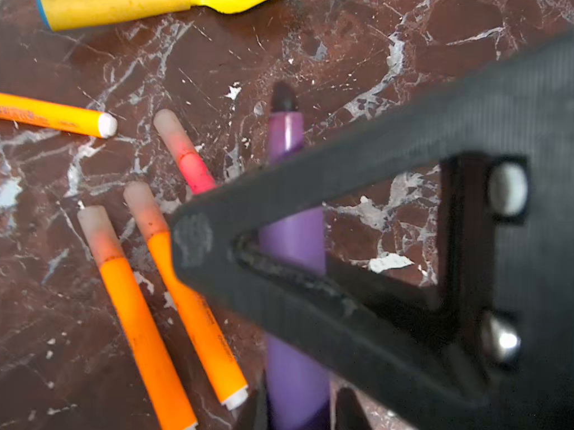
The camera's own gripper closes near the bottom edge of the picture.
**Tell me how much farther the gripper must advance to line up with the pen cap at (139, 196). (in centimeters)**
14.4cm.

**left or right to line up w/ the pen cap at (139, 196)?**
Left.

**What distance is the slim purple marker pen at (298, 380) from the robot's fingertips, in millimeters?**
20mm.

